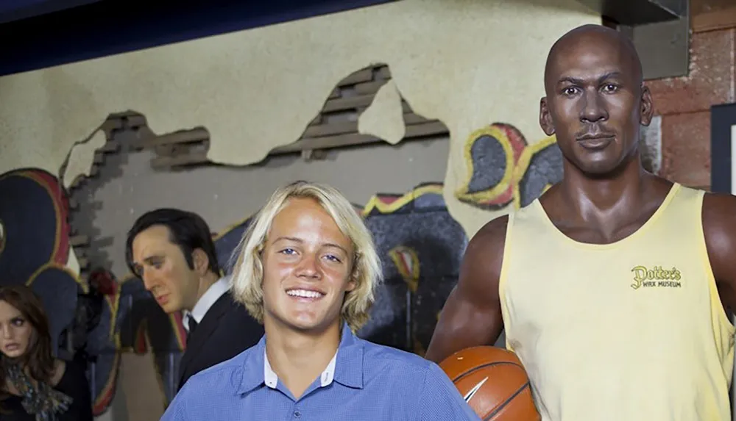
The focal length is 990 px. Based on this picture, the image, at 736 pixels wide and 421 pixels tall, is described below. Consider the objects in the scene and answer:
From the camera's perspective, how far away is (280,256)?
165 cm

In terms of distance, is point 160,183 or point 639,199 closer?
point 639,199

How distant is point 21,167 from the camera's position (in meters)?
4.24

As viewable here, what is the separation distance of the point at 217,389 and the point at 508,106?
1598 millimetres

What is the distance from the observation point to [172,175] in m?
3.78

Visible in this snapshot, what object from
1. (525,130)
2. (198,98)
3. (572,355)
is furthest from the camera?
(198,98)

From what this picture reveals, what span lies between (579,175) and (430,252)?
1.16 metres

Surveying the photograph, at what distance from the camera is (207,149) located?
3.66 m

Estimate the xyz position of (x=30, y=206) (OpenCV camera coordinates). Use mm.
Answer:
(-1435, -16, 4230)

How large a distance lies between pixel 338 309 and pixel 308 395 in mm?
157

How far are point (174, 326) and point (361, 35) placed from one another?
4.38 feet

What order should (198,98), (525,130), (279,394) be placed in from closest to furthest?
(279,394) < (525,130) < (198,98)

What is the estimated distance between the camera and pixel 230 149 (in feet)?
11.8

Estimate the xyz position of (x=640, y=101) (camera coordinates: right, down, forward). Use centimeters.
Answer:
(54, -22, 198)

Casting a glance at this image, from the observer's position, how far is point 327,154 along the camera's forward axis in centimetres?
340

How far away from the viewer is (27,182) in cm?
422

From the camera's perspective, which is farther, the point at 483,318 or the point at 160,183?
the point at 160,183

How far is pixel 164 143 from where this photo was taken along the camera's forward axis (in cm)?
378

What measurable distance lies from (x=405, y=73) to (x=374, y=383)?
1.76m

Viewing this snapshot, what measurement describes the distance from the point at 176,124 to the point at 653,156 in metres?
1.80

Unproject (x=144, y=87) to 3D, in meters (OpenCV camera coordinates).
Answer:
(-0.86, -0.48, 3.83)

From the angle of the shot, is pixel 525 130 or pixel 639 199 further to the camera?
pixel 525 130

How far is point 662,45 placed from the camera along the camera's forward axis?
2.75 metres
